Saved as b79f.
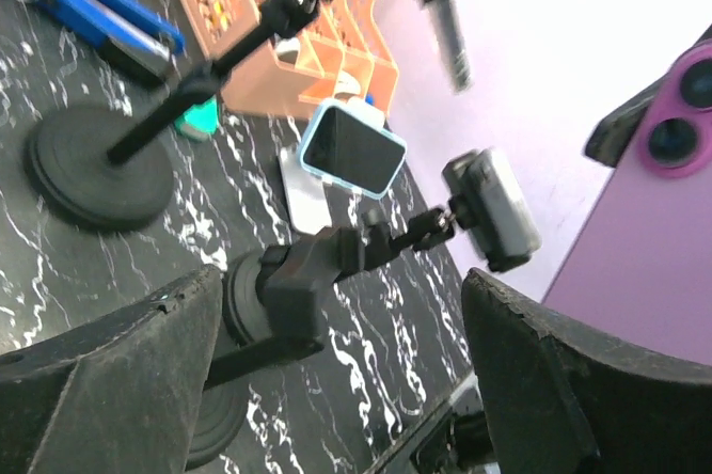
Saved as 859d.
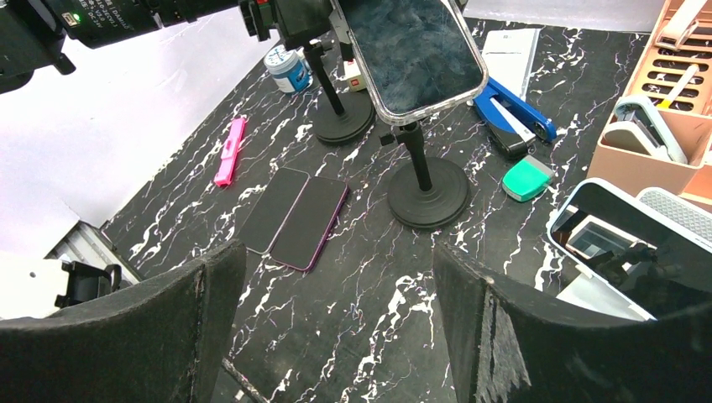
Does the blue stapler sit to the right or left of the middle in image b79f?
left

